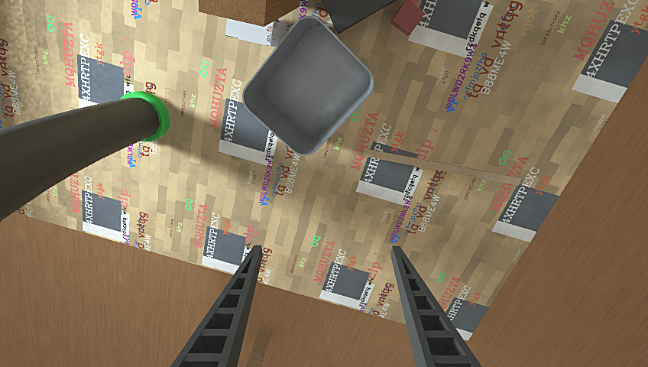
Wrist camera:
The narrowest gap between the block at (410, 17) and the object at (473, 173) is 190 millimetres.
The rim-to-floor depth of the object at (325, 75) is 110 millimetres.
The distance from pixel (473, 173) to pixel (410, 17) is 285 millimetres.
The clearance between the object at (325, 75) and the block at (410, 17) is 70 millimetres.
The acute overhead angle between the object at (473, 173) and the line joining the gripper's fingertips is 10°.
